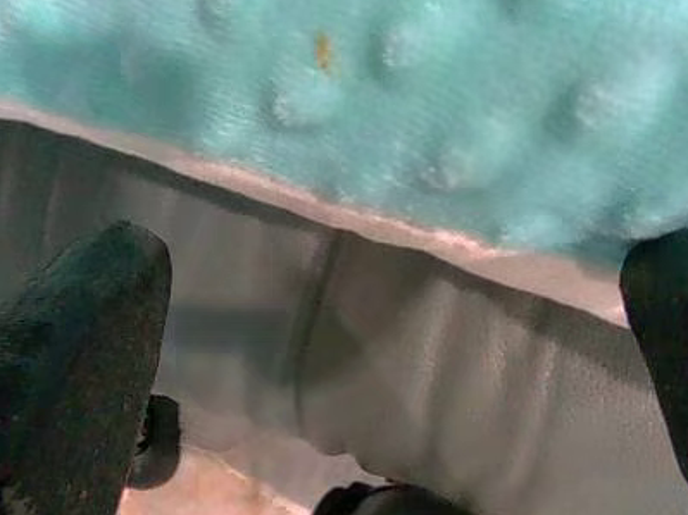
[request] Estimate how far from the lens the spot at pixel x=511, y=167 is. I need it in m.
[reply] 0.090 m
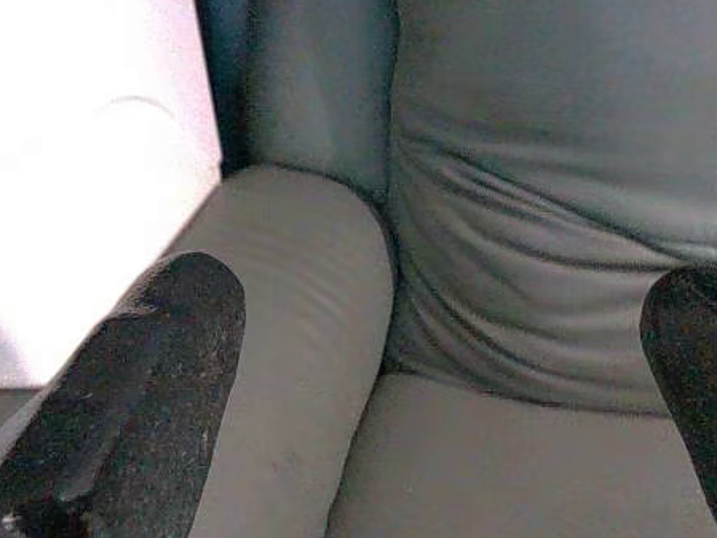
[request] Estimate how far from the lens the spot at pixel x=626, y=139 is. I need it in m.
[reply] 0.510 m
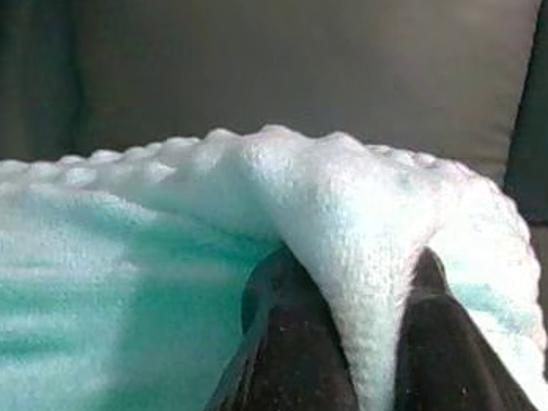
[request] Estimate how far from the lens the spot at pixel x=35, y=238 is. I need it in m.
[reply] 0.119 m
